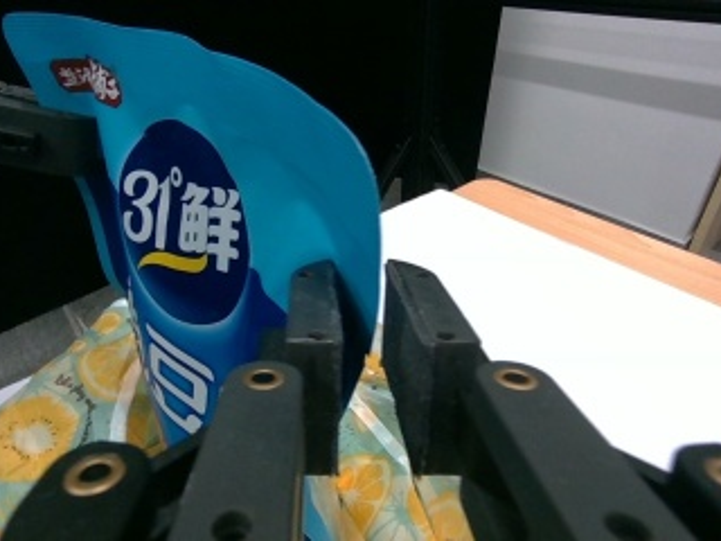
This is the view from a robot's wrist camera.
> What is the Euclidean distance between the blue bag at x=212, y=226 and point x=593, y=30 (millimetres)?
1484
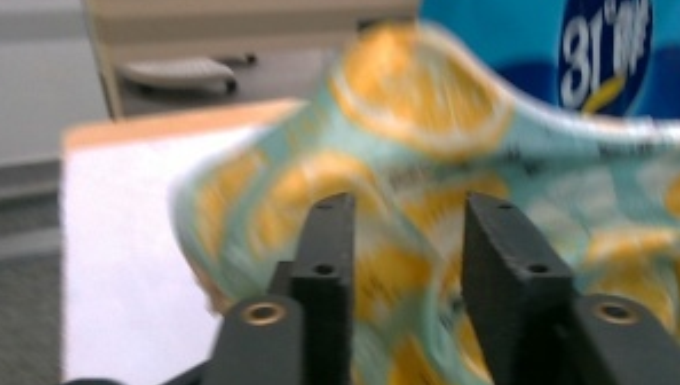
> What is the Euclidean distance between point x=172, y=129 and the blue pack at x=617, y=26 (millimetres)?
478
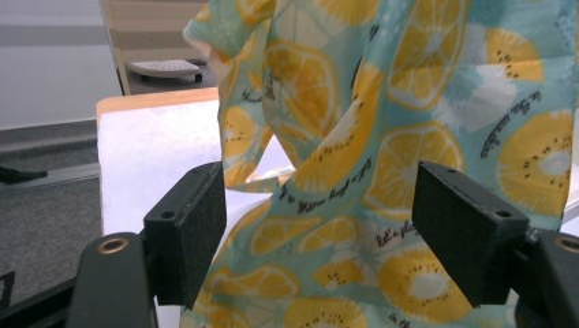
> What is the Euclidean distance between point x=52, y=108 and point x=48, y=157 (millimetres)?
214
